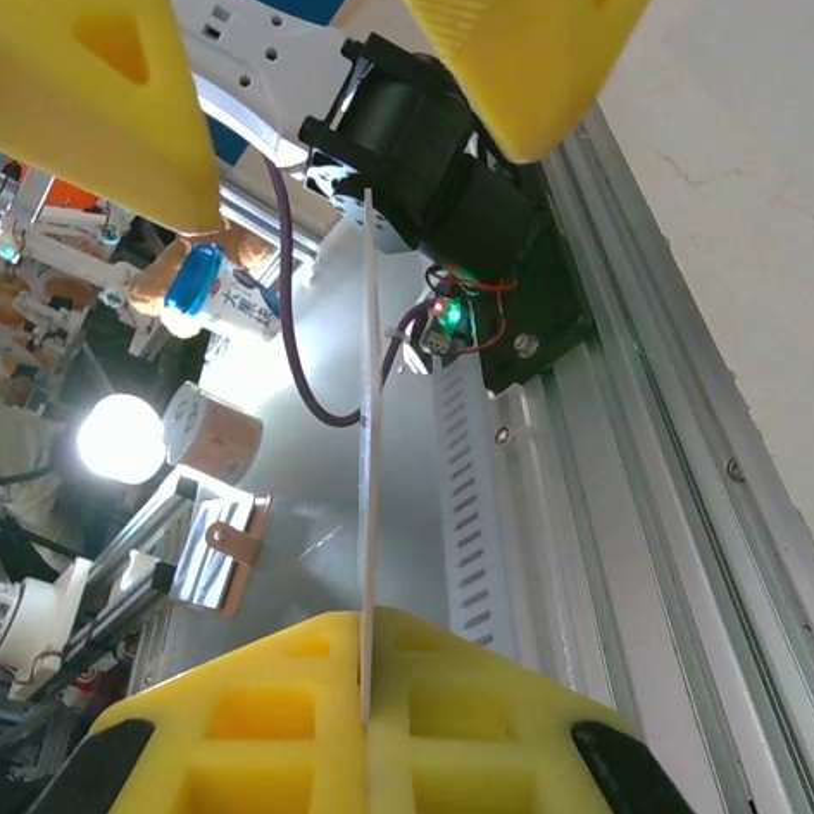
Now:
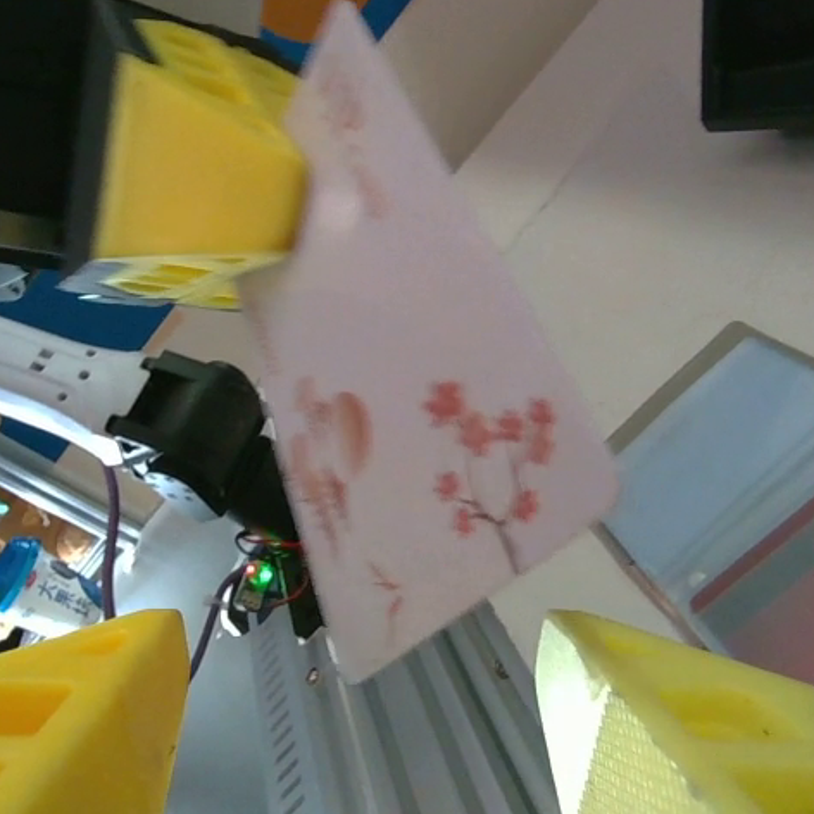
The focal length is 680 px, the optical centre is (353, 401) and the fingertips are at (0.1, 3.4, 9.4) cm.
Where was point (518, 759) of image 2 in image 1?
[735, 562]
